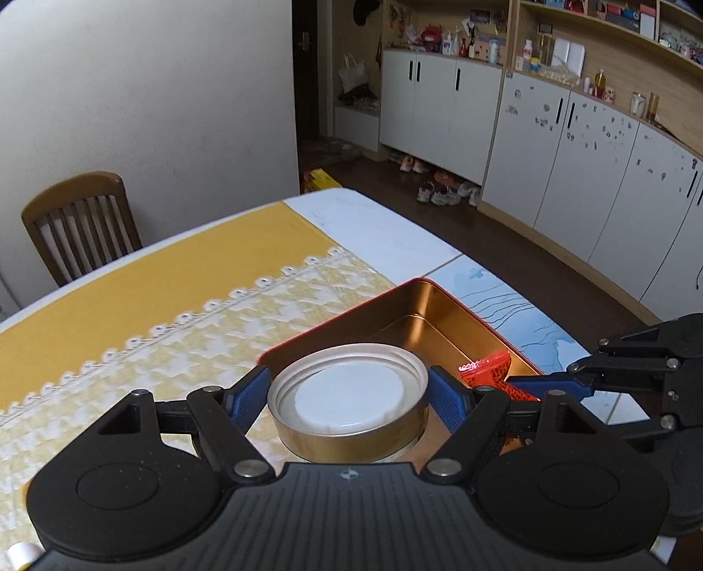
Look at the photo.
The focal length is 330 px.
Input: I'd like to know how much farther the point at <266, 197> is than the point at <260, 316> from where the camera is.
Output: 93.7 cm, approximately.
Input: I'd like to know how much farther the point at <346, 103> is than the point at <105, 287> from where the camera is.
Output: 223.5 cm, approximately.
Input: I'd like to know how much farther the point at <360, 77> is than the point at <215, 279> from where the camera is.
Output: 214.5 cm, approximately.
Input: i need the depth for the point at <340, 368>
Output: Looks like 15.5 cm.
